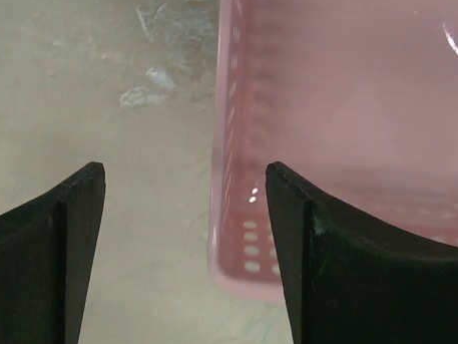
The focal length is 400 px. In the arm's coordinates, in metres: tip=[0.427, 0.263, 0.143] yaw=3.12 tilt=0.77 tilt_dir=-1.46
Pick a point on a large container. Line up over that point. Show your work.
Large container: pixel (360, 70)
Where the gripper would land: (210, 127)
Gap right in the picture ≈ 0.097 m
Gap up in the picture ≈ 0.039 m
Picture right, in the arm's axes = (cos(yaw), sin(yaw)) = (cos(3.12), sin(3.12)) = (-1.000, 0.022)
Picture up, in the arm's axes = (-sin(yaw), cos(yaw)) = (-0.022, -1.000)
Move = gap right · picture right + gap up · picture up = 0.097 · (-1.000, 0.022) + 0.039 · (-0.022, -1.000) = (-0.098, -0.037) m
Target = tip + move = (0.427, 0.263) + (-0.098, -0.037) = (0.329, 0.226) m
Length of the move = √((-0.098)² + (-0.037)²) = 0.105 m
Lined up to begin with (within 0.02 m)? 0.105 ≥ 0.02, so no
